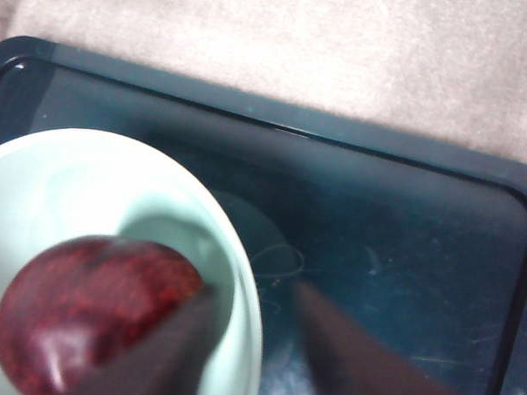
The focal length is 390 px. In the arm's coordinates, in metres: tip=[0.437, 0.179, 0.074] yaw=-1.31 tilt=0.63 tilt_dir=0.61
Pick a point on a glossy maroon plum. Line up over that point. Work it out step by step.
Glossy maroon plum: at (92, 316)
Spot straight below the gripper: (257, 295)
Error right in the picture: about -0.038 m
Error up in the picture: about -0.005 m
Picture right, in the arm's axes = (cos(yaw), sin(yaw)) = (cos(-1.31), sin(-1.31)) = (0.258, -0.966)
Picture up, in the arm's axes = (-sin(yaw), cos(yaw)) = (0.966, 0.258)
Move = error right * picture right + error up * picture up = -0.038 * (0.258, -0.966) + (-0.005) * (0.966, 0.258) = (-0.015, 0.035) m
New position = tip + move = (0.437, 0.179) + (-0.015, 0.035) = (0.422, 0.214) m
Length of the move = sqrt((-0.015)^2 + 0.035^2) = 0.038 m
Lined up to begin with (within 0.02 m)? 0.038 >= 0.02, so no
